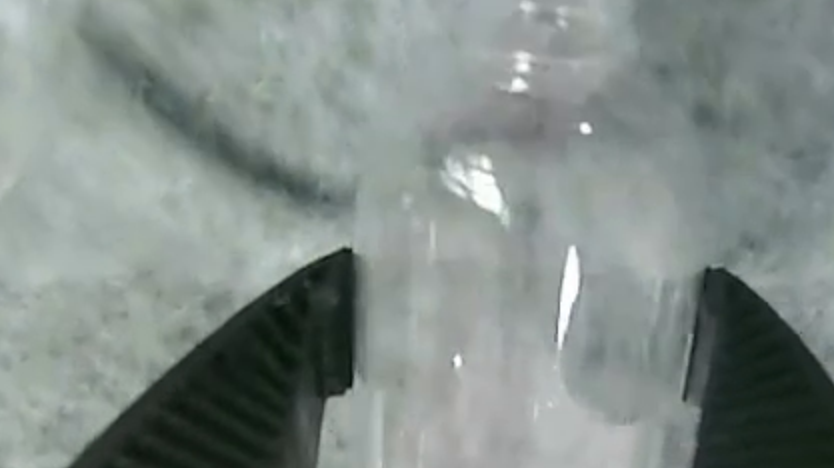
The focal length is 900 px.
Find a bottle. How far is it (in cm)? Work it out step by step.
Position in the image: (575, 253)
Opposite edges: (363, 265), (699, 261)
Apparent size = √((699 - 363)² + (265 - 261)²) = 336 px
Physical size ≈ 5.0 cm
Distance from the camera = focal length × physical size / apparent size = 900 × 5.0 / 336 = 13.4 cm
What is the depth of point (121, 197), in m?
0.14
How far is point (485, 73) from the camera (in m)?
0.12
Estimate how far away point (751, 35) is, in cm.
11.9
